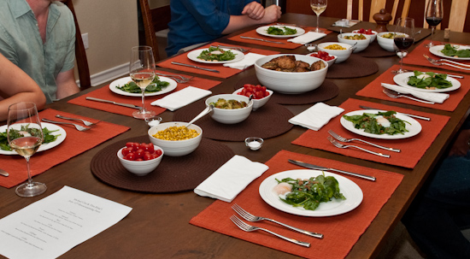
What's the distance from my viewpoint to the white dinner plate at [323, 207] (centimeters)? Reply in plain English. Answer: Estimated at 172 centimetres.
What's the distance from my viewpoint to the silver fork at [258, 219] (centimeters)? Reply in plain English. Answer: Estimated at 169 centimetres.
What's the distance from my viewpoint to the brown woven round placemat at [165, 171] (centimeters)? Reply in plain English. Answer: Estimated at 190 centimetres.
